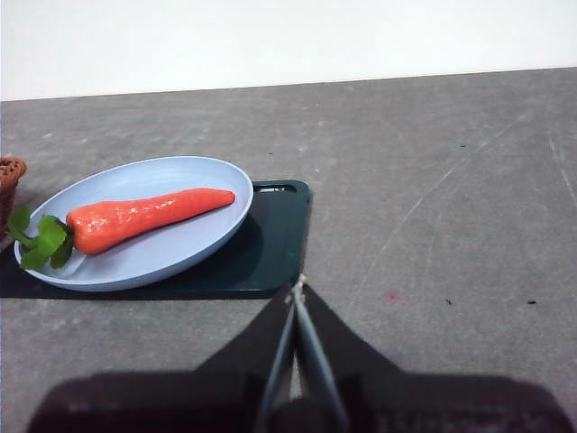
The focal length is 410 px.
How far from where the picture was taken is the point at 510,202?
36.3 centimetres

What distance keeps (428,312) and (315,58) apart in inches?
21.58

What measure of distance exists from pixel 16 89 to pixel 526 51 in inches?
36.54

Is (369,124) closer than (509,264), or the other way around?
(509,264)

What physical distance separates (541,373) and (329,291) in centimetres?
13.4

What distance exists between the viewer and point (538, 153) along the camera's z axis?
0.431 m

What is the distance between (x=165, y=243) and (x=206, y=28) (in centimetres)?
48.8

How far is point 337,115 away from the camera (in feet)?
1.918

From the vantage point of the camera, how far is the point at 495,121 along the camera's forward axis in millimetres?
510

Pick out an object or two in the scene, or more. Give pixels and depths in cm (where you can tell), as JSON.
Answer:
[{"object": "dark tray", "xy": [274, 244], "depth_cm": 33.8}, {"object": "carrot", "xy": [149, 216], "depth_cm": 34.2}, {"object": "blue plate", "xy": [153, 262]}]

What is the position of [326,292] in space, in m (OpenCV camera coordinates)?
(0.022, 0.056, 0.293)

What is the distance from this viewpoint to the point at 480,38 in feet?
2.146

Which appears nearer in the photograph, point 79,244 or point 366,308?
point 366,308

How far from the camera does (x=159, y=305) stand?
0.298 m

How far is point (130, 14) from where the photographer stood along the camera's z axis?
2.278 ft

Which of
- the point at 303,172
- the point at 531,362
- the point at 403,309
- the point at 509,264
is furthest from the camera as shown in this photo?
the point at 303,172

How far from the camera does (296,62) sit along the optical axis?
0.708 metres

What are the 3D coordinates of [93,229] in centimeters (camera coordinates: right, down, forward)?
(-15.7, 1.1, 31.8)
